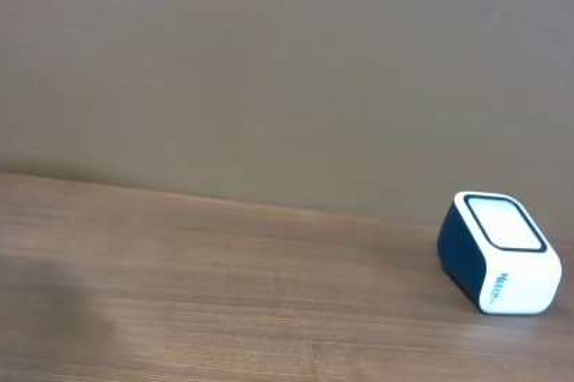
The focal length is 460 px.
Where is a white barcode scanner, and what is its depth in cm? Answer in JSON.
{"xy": [495, 251], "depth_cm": 44.9}
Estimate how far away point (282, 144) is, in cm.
59.0
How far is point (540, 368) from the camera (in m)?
0.398
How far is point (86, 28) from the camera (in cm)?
51.9
